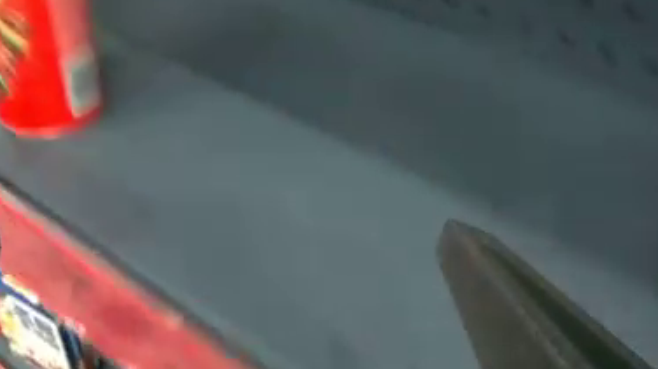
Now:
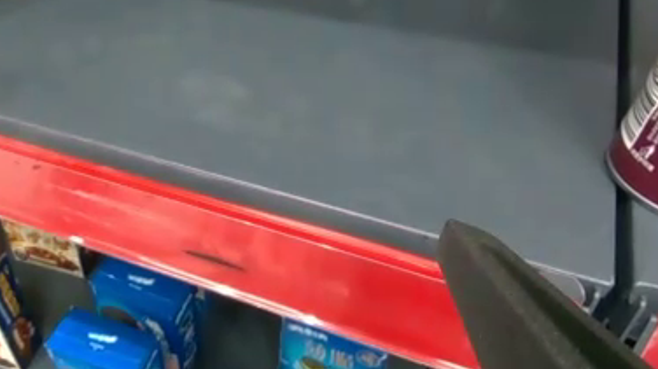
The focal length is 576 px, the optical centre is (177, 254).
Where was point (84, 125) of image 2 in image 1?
[198, 285]
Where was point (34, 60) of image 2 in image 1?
[162, 185]
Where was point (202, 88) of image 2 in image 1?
[326, 268]
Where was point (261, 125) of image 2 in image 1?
[380, 336]
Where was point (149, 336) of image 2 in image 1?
out of view
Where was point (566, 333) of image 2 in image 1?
on the gripper
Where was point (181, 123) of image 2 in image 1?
[296, 311]
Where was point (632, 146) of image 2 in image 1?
out of view
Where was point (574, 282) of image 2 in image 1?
out of view
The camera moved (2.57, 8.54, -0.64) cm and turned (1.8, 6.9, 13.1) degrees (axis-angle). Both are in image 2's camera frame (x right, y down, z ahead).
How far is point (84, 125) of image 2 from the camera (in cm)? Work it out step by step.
Match in image 1: (198, 285)
Lens distortion: small
With the camera's turn undone = (198, 285) rotated by (-1.8, -6.9, -13.1) degrees = (138, 305)
Shift in y = 305 - 125 = 180 px
Pixels from centre = 305 - 254 = 51 px
Depth = (focal length * move down - pixels from centre * move ahead) / shift = (576 * 8.54 - 51 * (-0.64)) / 180 = (4919.04 - (-32.64)) / 180 = 4951.68 / 180 = 27.5 cm
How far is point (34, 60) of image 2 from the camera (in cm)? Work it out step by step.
Match in image 1: (162, 185)
Lens distortion: small
With the camera's turn undone = (162, 185) rotated by (-1.8, -6.9, -13.1) degrees = (79, 216)
Shift in y = 216 - 60 = 156 px
Pixels from centre = 216 - 254 = -38 px
Depth = (focal length * move down - pixels from centre * move ahead) / shift = (576 * 8.54 - (-38) * (-0.64)) / 156 = (4919.04 - 24.32) / 156 = 4894.72 / 156 = 31.4 cm
